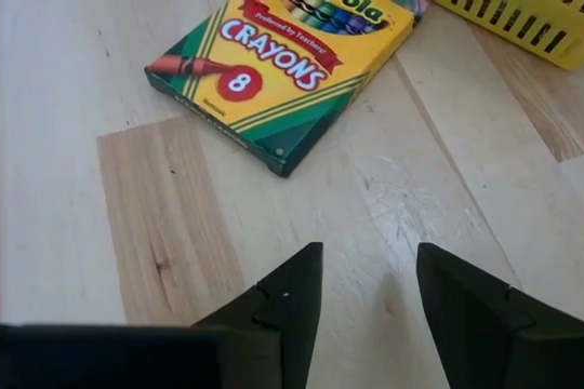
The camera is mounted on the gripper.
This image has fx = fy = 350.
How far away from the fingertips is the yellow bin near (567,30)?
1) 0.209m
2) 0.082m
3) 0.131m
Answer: 3) 0.131m
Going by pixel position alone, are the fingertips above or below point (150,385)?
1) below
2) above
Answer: 2) above
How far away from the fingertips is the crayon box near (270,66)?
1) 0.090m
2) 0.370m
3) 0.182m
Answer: 1) 0.090m
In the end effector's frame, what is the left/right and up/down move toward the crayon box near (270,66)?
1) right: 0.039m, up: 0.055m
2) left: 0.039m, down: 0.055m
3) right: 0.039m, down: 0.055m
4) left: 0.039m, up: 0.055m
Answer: 4) left: 0.039m, up: 0.055m
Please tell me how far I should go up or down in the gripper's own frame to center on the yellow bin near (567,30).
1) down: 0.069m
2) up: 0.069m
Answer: 2) up: 0.069m
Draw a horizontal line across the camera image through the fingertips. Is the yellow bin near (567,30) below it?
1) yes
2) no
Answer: 2) no
